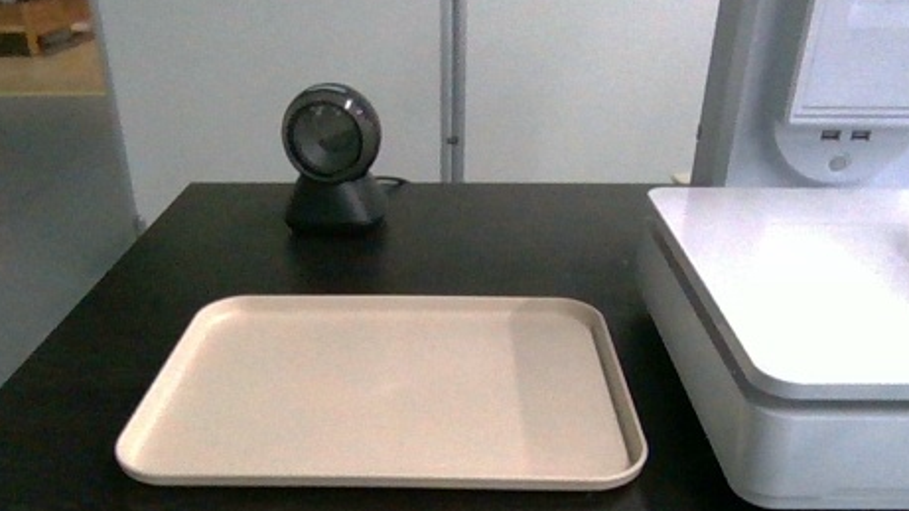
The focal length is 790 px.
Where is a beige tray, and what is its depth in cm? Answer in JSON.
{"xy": [280, 389], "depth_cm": 52.3}
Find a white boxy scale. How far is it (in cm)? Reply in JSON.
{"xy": [864, 429], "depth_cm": 37.2}
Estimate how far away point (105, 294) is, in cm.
65.1
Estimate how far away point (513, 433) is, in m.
0.48
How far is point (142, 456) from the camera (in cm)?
45.7
